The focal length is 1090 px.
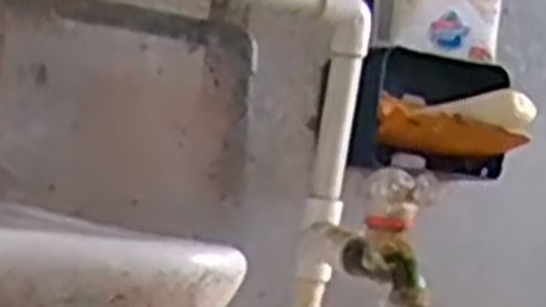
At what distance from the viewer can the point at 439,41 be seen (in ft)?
2.756

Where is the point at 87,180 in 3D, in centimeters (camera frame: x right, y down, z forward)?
(-12.5, 1.8, 75.1)

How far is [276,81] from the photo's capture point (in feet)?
2.732

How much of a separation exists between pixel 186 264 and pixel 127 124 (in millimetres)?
390

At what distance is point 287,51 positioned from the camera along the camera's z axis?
32.74 inches

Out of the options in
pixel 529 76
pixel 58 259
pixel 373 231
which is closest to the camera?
pixel 58 259

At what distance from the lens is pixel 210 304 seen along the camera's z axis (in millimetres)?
402

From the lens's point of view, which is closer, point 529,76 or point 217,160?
point 217,160

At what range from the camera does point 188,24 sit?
0.783 metres

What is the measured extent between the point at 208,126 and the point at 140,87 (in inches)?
2.24

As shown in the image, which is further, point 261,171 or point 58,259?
point 261,171

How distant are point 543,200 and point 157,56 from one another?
37.4 centimetres

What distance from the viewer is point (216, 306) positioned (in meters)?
0.406

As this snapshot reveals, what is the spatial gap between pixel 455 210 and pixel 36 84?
362 mm

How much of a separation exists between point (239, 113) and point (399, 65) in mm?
134

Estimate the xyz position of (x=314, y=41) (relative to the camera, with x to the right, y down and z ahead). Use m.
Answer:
(0.031, -0.084, 0.817)

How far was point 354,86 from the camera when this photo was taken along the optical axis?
743 mm

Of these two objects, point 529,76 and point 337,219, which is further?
point 529,76

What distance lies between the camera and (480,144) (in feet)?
2.667

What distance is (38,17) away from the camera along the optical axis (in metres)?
0.736

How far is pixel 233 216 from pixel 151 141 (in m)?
0.088

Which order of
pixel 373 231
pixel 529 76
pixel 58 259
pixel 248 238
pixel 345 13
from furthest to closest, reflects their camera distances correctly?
pixel 529 76 → pixel 248 238 → pixel 345 13 → pixel 373 231 → pixel 58 259

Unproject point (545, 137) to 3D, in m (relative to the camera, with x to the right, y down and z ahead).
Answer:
(0.239, -0.014, 0.940)
